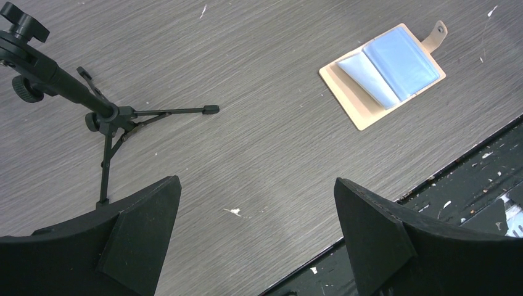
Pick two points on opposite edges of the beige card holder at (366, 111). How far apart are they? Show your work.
Actual size ≈ 16.9 cm
Edges: (339, 101), (446, 35)
Apparent size = √((446 - 339)² + (101 - 35)²) = 126 px
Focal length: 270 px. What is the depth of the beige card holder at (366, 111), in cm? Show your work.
Distance = focal length · actual size / apparent size = 270 · 16.9 / 126 = 36.2 cm
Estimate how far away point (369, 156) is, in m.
0.36
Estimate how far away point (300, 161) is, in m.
0.35
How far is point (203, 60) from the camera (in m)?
0.38
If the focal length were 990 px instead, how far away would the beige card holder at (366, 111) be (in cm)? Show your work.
Distance = focal length · actual size / apparent size = 990 · 16.9 / 126 = 132.8 cm
